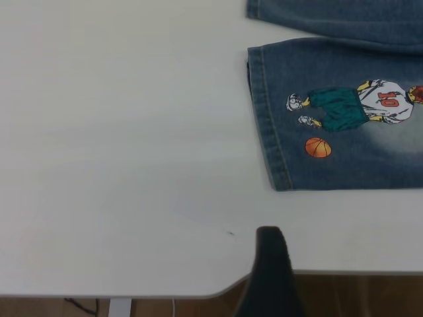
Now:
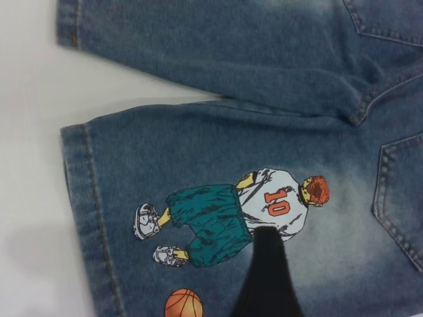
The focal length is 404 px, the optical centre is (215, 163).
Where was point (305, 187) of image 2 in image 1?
[410, 92]
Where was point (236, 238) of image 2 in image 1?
[357, 118]
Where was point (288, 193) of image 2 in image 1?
[397, 95]
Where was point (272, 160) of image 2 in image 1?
[384, 75]
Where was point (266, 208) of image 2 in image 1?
[379, 101]
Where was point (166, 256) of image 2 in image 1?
[306, 120]
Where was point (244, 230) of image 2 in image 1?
[363, 115]
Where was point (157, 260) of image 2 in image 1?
[301, 122]
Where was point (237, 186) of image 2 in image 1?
[357, 89]
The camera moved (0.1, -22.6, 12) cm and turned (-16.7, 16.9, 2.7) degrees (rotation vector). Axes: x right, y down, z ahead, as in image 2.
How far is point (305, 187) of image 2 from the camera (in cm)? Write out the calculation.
In image 1: (410, 92)
Lens distortion: small
Without the rotation = (410, 92) rotated by (16.7, -16.9, -2.7) degrees = (283, -34)
Parallax in y = -34 − 187 = -221 px
Pixels from centre = -34 − 163 = -197 px
Depth = (focal length × move down − pixels from centre × move ahead) / parallax = (404 × (-22.6) − (-197) × 12) / (-221) = (-9130.4 − (-2364)) / (-221) = -6766.4 / (-221) = 30.6 cm
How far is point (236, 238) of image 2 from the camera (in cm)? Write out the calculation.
In image 1: (357, 118)
Lens distortion: small
Without the rotation = (357, 118) rotated by (16.7, -16.9, -2.7) degrees = (232, -7)
Parallax in y = -7 − 238 = -245 px
Pixels from centre = -7 − 163 = -170 px
Depth = (focal length × move down − pixels from centre × move ahead) / parallax = (404 × (-22.6) − (-170) × 12) / (-245) = (-9130.4 − (-2040)) / (-245) = -7090.4 / (-245) = 28.9 cm
